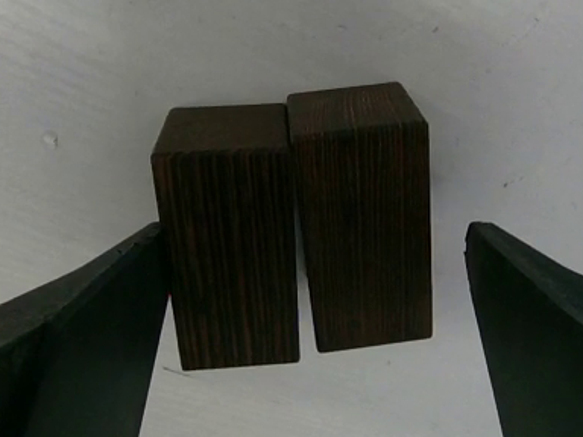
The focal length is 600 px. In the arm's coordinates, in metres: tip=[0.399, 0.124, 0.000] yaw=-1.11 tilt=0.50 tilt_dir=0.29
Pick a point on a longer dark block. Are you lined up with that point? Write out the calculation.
Longer dark block: at (359, 140)
Spot straight below the gripper: (323, 220)
Gap right in the picture ≈ 0.006 m
Gap up in the picture ≈ 0.027 m
Picture right, in the arm's axes = (cos(yaw), sin(yaw)) = (cos(-1.11), sin(-1.11)) = (0.445, -0.896)
Picture up, in the arm's axes = (-sin(yaw), cos(yaw)) = (0.896, 0.445)
Move = gap right · picture right + gap up · picture up = 0.006 · (0.445, -0.896) + 0.027 · (0.896, 0.445) = (0.027, 0.007) m
New position = tip + move = (0.399, 0.124) + (0.027, 0.007) = (0.426, 0.131) m
Length of the move = √(0.027² + 0.007²) = 0.028 m
Lined up (within 0.02 m)? 0.028 ≥ 0.02, so no
